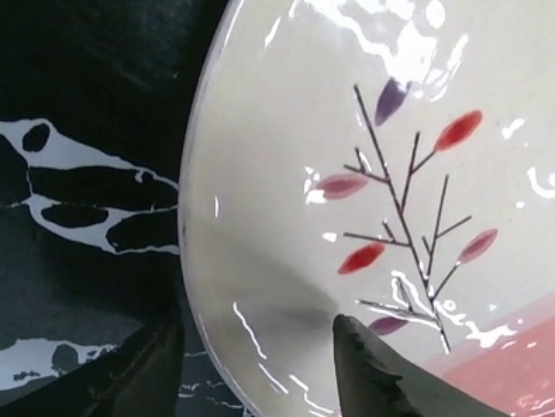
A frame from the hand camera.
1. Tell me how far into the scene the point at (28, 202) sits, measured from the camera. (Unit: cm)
around 12.4cm
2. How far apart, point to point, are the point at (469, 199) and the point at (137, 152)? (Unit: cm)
around 8.7cm
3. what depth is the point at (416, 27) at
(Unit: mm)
around 125mm
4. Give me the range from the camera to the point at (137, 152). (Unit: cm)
around 12.6cm
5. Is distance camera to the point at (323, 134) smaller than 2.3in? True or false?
false
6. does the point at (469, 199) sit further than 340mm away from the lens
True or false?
false
